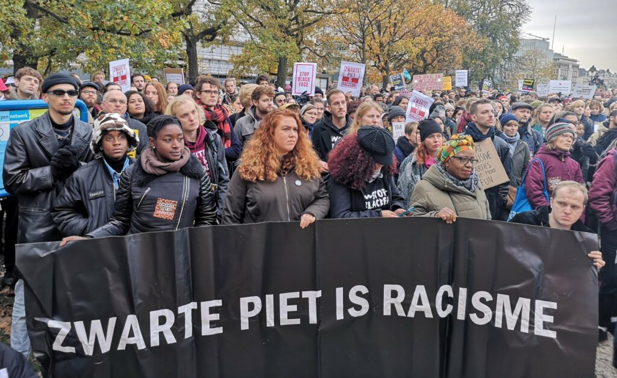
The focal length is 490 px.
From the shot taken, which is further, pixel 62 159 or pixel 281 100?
pixel 281 100

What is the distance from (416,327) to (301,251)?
894 mm

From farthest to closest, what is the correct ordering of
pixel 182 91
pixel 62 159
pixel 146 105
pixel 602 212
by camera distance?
pixel 182 91
pixel 146 105
pixel 602 212
pixel 62 159

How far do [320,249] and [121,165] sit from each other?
161cm

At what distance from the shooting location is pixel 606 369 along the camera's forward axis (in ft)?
13.0

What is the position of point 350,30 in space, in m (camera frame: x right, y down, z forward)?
(2.60, -9.87, 30.53)

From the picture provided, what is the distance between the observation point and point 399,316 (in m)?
3.19

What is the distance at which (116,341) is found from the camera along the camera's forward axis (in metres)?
2.86

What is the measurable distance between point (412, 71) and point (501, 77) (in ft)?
64.2

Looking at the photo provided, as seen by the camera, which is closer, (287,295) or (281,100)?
(287,295)

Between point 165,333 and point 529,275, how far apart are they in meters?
2.25

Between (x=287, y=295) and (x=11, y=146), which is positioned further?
(x=11, y=146)

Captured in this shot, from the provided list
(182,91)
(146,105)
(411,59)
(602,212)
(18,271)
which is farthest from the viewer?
(411,59)

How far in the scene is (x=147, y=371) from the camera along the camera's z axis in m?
2.90

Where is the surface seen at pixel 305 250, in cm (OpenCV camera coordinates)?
(-2, 40, 317)

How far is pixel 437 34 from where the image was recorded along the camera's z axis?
3991 centimetres

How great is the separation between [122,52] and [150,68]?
1.20 meters

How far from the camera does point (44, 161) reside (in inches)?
149

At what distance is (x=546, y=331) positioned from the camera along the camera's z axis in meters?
3.00

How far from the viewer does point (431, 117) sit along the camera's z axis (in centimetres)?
904

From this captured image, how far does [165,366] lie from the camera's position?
294 centimetres

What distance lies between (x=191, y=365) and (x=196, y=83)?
150 inches

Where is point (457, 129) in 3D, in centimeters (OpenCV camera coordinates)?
(232, -93, 767)
